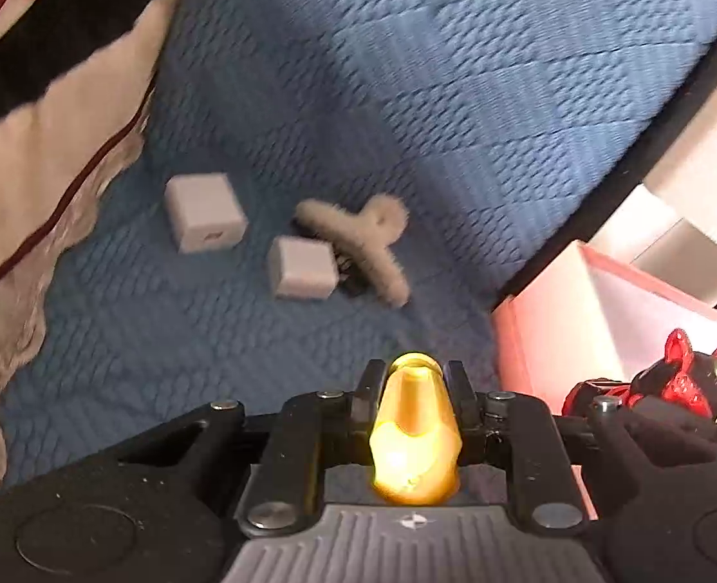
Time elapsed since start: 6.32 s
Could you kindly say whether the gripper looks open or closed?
Mostly closed, around a gold-coloured piece
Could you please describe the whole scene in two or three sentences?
A black and grey gripper is in front of a blue textured cover, with a shiny gold-coloured piece at its centre. Two small white blocks and a fluffy beige item lie on the cover, and part of a beige and black item with a dark red trim is at the left. At the right is an open pink box with something red and black in it.
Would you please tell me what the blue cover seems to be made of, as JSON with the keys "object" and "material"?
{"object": "blue cover", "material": "fabric"}
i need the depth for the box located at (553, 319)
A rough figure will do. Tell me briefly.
The box located at (553, 319) sits 34 cm from the camera.
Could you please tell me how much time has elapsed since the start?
6.32 s
